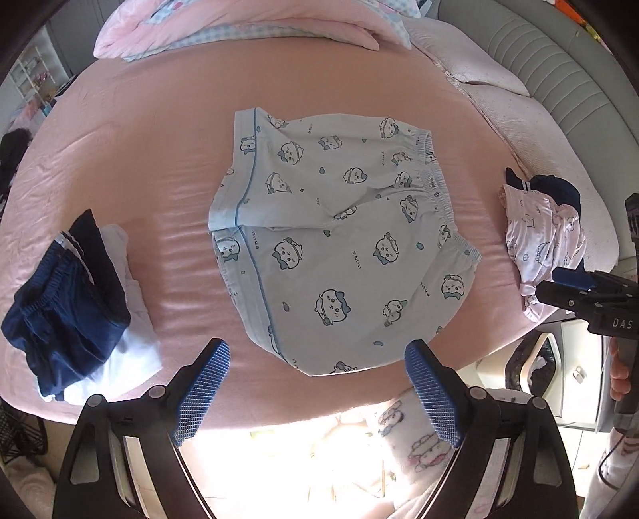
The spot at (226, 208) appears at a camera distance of 256 mm.
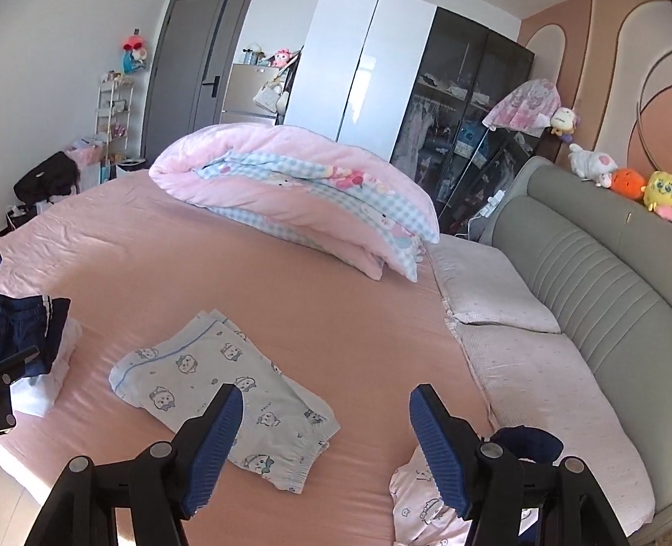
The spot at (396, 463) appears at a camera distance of 392 mm.
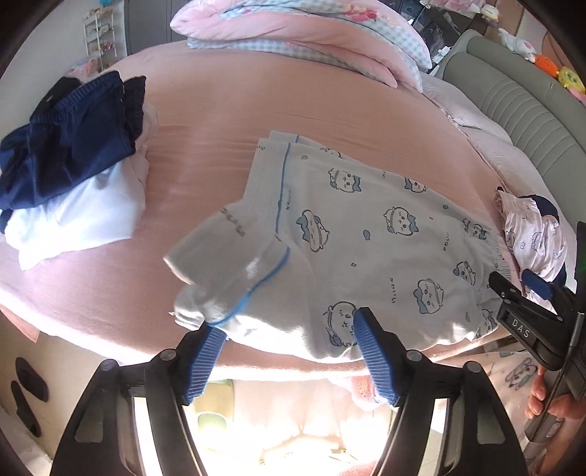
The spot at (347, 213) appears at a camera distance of 211 mm.
